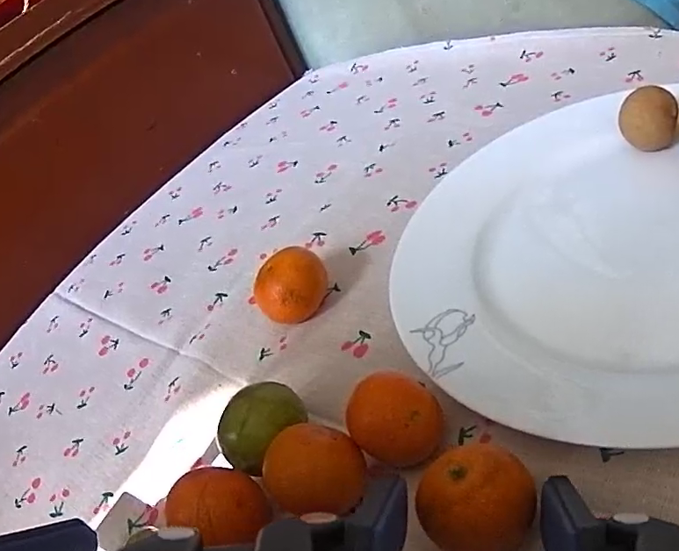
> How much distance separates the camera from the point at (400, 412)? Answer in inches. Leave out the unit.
7.2
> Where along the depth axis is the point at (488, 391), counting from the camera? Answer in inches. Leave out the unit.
7.3
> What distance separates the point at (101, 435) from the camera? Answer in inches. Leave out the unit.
11.0
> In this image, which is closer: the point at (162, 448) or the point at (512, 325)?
point at (512, 325)
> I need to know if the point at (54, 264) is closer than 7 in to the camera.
no
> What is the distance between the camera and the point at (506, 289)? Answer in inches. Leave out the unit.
9.0
